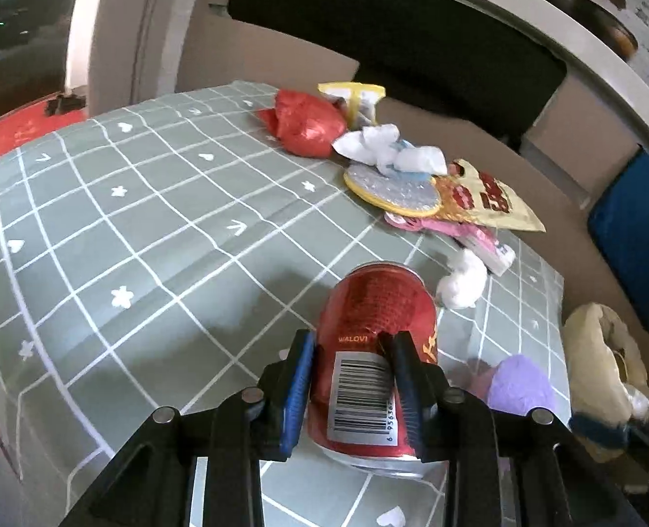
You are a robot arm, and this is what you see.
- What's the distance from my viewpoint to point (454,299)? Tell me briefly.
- Approximately 22.5 centimeters.
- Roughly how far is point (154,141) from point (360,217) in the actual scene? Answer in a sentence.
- The distance is about 22.1 centimeters.
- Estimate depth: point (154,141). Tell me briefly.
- Roughly 24.8 centimeters.
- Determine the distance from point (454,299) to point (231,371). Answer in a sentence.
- I get 17.6 centimeters.
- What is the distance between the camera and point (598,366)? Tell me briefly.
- Approximately 23.1 centimeters.
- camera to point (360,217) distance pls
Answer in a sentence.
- It's roughly 28.0 centimeters from the lens.
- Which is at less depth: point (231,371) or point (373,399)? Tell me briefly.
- Point (373,399), I think.
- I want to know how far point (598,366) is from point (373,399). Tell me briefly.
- 34.5 centimeters or so.
